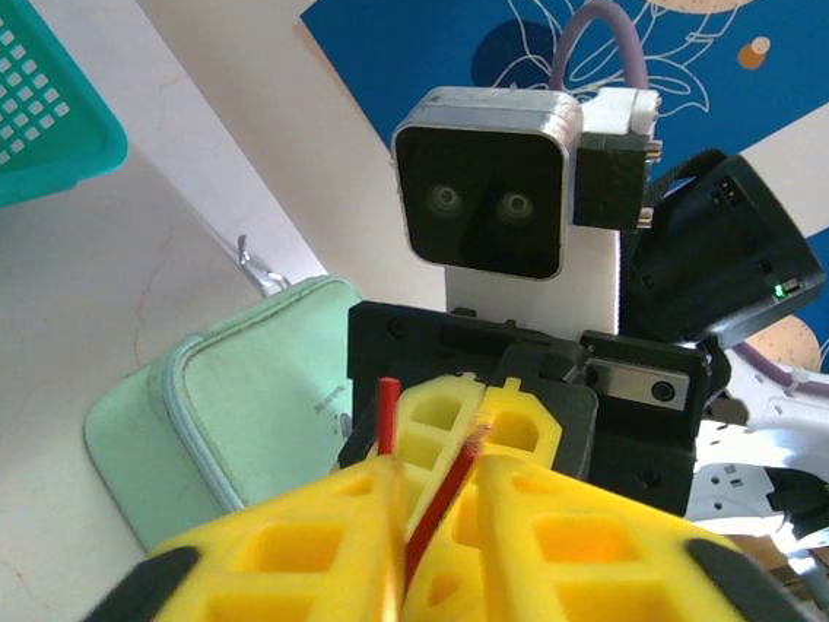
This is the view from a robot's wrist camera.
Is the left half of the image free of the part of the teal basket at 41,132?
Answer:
no
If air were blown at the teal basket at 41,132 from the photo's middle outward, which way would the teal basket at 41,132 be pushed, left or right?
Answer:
left
